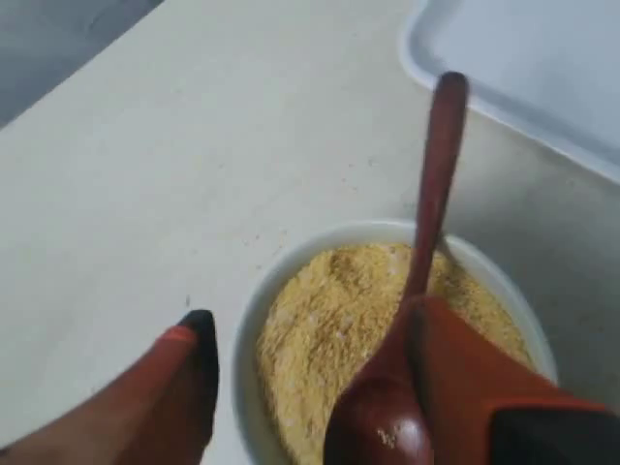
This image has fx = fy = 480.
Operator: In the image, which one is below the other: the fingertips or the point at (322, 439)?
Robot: The point at (322, 439)
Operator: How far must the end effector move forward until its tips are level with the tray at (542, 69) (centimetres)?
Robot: 14.9
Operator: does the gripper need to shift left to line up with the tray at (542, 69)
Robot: Nope
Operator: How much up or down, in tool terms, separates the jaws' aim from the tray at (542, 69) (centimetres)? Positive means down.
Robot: -5.6
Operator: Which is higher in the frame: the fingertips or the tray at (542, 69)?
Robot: The tray at (542, 69)
